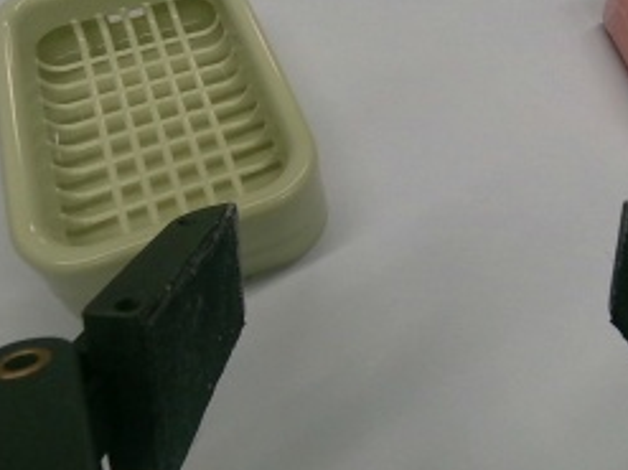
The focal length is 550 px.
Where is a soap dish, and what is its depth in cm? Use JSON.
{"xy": [151, 128], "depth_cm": 18.3}
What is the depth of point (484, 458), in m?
0.15
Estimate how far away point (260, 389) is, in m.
0.15
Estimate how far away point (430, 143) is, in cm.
20.4
